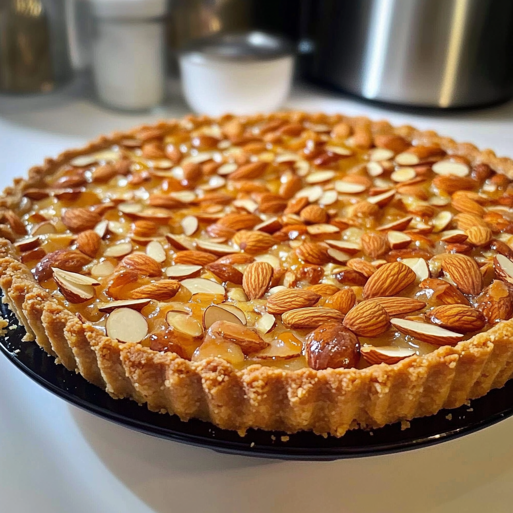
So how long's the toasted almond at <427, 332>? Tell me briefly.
About 2.7 cm.
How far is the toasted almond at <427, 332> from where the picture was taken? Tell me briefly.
Maybe 30.3 cm.
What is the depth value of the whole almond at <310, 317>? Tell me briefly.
31.1 cm.
